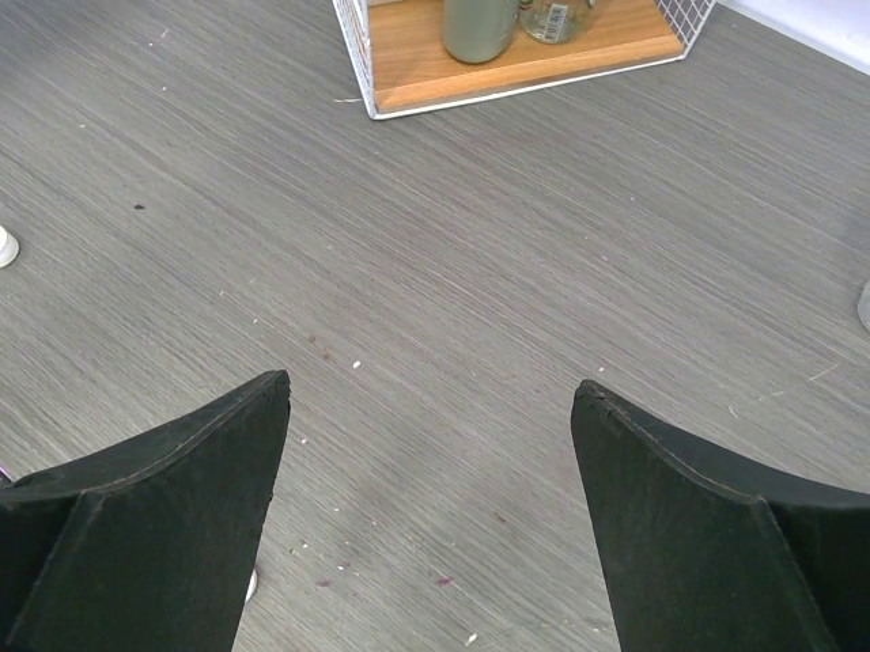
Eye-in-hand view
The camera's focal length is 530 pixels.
Would the bottle at x=479, y=27 have a bigger row number than the small round white plastic cap at x=10, y=247 in an image array where row 0 is the top?
=> no
With a dark bar growing down from the image's top, would the small round white plastic cap at x=10, y=247 stay uncovered longer than the bottle at x=479, y=27?
=> yes
One person says the small round white plastic cap at x=10, y=247 is left of the bottle at x=479, y=27 in the camera view; another says right. Which word did the correct person use: left or right?
=> left
Someone faces the lens and wants the small round white plastic cap at x=10, y=247. Starting from the bottle at x=479, y=27, which way should they reach, their right or left?
=> right
